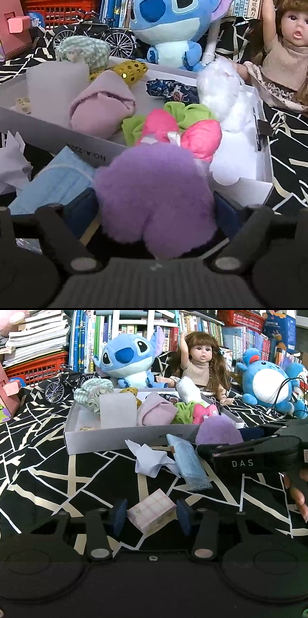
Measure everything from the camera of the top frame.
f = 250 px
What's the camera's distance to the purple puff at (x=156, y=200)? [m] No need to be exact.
about 0.14 m
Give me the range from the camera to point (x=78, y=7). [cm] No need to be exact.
about 46 cm
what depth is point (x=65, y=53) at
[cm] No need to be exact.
about 29 cm
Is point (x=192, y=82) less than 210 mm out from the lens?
no
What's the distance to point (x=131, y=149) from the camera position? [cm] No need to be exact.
about 16 cm
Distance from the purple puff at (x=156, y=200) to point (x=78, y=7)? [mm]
about 504 mm
